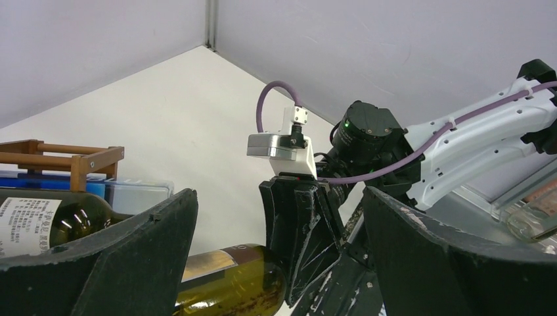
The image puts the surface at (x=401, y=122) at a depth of 79.0 centimetres.
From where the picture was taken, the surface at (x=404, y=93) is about 74.2 centimetres away.
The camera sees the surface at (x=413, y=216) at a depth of 10.0 centimetres.
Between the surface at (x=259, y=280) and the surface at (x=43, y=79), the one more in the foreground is the surface at (x=259, y=280).
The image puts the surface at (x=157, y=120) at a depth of 70.2 centimetres.
